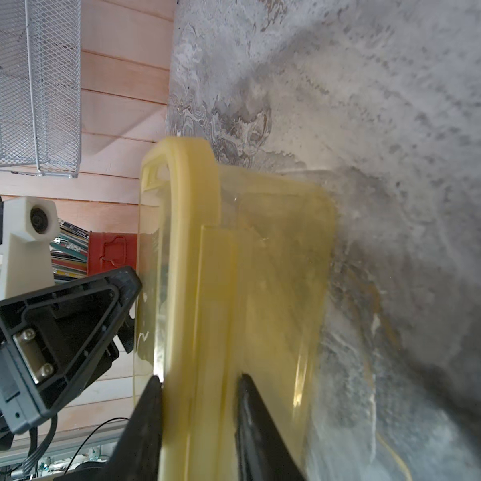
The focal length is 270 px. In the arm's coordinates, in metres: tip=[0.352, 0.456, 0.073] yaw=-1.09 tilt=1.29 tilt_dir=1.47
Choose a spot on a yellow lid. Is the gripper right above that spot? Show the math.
Yellow lid: pixel (221, 338)
Spot straight below the gripper: (332, 371)
Offset right in the image ≈ 0.018 m, ignoring height (the point only appears left of the landing spot because of the viewpoint)
Offset up in the image ≈ 0.021 m
Image right, in the arm's axes = (cos(yaw), sin(yaw)) = (cos(-1.09), sin(-1.09)) = (0.462, -0.887)
Image up, in the arm's axes = (-sin(yaw), cos(yaw)) = (0.887, 0.462)
Move = offset right × image right + offset up × image up = 0.018 × (0.462, -0.887) + 0.021 × (0.887, 0.462) = (0.027, -0.006) m
New position = tip + move = (0.352, 0.456) + (0.027, -0.006) = (0.379, 0.450) m
Length of the move = √(0.027² + (-0.006)²) = 0.028 m
Lined up (within 0.02 m)? 0.028 ≥ 0.02, so no
